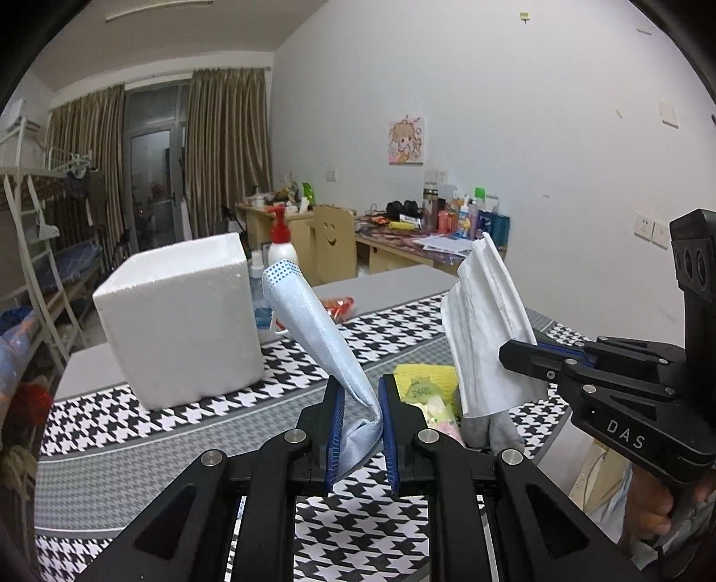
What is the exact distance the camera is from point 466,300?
17.0 centimetres

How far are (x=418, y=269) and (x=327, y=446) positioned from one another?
69.5cm

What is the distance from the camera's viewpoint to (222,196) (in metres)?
3.037

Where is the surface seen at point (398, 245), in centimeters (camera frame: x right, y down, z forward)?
(13.7, -23.7, 96.7)

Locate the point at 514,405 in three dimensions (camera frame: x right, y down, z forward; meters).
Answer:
(0.093, 0.057, 0.140)

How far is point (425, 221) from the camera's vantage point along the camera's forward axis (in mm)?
1296

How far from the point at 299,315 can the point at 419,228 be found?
1321mm

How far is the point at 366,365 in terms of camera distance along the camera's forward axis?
362mm

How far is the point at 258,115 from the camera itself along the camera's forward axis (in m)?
2.825

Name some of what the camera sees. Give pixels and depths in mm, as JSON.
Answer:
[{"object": "blue mask", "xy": [313, 331], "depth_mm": 101}]

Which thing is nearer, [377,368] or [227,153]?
[377,368]

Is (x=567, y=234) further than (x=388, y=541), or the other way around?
(x=567, y=234)

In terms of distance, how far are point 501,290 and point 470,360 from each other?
0.049m

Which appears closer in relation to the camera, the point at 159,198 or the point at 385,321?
the point at 385,321

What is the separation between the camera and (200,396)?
277 millimetres

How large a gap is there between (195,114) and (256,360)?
3804 millimetres

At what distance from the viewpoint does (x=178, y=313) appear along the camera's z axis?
227mm

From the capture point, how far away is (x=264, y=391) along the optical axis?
308mm
